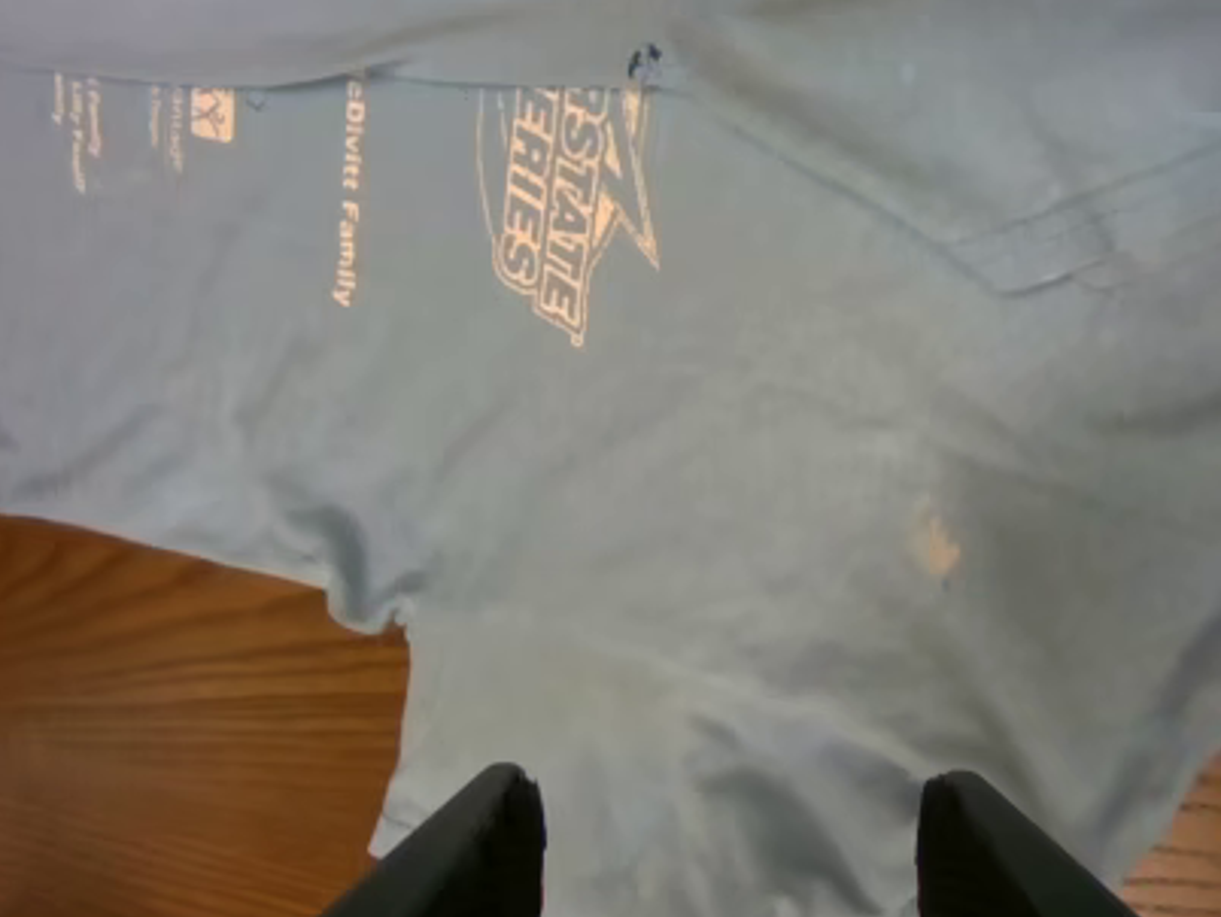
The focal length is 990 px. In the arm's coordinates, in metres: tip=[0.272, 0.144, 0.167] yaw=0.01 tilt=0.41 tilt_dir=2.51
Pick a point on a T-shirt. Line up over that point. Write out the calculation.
T-shirt: at (818, 520)
Going straight down, the gripper lands at: (952, 477)
Error right in the image ≈ -0.036 m
Error up in the image ≈ -0.016 m
Image right, in the arm's axes = (cos(yaw), sin(yaw)) = (cos(0.01), sin(0.01)) = (1.000, 0.010)
Image up, in the arm's axes = (-sin(yaw), cos(yaw)) = (-0.010, 1.000)
Move = error right · image right + error up · image up = -0.036 · (1.000, 0.010) + (-0.016) · (-0.010, 1.000) = (-0.036, -0.016) m
New position = tip + move = (0.272, 0.144) + (-0.036, -0.016) = (0.236, 0.128) m
Distance to move = √((-0.036)² + (-0.016)²) = 0.039 m
Lined up before the move (within 0.02 m)? 0.039 ≥ 0.02, so no
